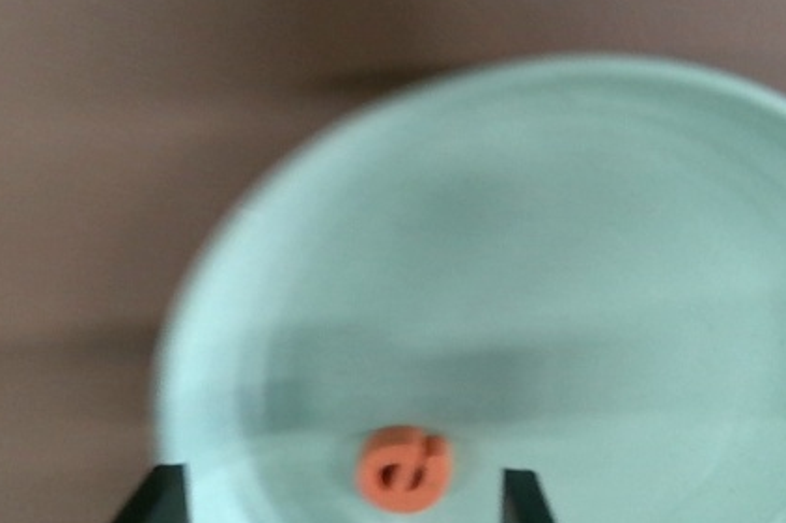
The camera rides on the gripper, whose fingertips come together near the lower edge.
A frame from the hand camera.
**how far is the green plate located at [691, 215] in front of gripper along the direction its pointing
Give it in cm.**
About 2.3 centimeters.

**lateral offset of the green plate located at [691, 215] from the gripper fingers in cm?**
Right: 8.5 centimeters.

